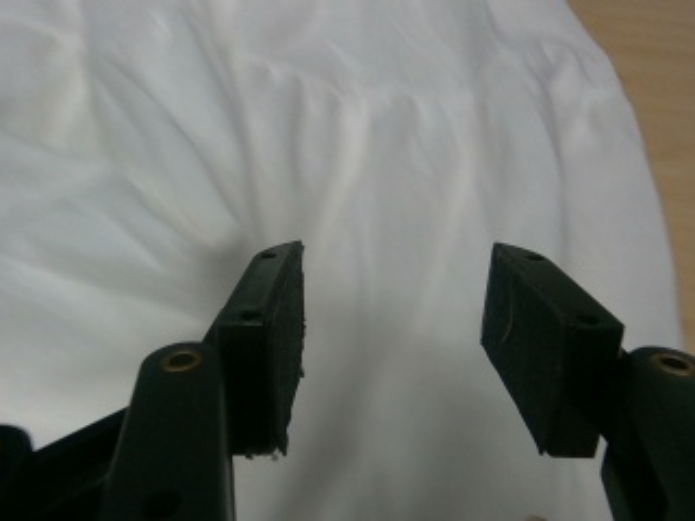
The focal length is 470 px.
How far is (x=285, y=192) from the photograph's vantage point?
213 millimetres

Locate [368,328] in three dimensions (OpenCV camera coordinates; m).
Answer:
(0.008, 0.025, 0.173)

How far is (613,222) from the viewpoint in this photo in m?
0.201

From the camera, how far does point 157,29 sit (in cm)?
30.5

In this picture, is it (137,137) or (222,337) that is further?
(137,137)

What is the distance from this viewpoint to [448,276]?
186mm

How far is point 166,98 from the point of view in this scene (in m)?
0.252

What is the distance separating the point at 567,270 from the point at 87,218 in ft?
0.654

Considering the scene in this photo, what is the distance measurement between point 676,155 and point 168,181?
0.242 m

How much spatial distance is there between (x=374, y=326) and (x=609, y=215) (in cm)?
11.6

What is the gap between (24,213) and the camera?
20.4cm

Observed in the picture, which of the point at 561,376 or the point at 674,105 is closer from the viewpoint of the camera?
the point at 561,376

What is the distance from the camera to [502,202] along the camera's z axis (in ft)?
0.685

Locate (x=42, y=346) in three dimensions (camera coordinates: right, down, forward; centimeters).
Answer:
(-11.3, 3.2, 17.4)

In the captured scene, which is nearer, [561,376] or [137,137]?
[561,376]

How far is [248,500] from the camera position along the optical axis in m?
0.141

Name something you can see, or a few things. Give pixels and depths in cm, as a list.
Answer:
- rumpled cloth (161, 161): 22.3 cm

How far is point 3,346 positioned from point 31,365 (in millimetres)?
15
